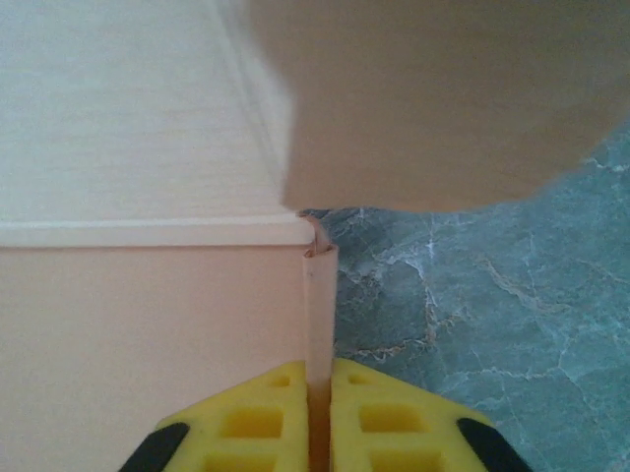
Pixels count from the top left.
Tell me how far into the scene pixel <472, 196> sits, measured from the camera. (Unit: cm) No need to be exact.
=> About 12 centimetres.
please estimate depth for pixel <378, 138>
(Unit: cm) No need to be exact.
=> Maybe 12 centimetres.
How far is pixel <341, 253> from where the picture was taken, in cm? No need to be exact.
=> Depth: 12 centimetres.
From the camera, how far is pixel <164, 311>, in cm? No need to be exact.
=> Roughly 12 centimetres.
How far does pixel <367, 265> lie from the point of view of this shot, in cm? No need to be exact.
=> That's 12 centimetres.
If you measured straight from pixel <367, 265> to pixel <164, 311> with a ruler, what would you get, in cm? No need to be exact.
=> Roughly 7 centimetres.
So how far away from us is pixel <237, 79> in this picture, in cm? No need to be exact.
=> Close to 12 centimetres.
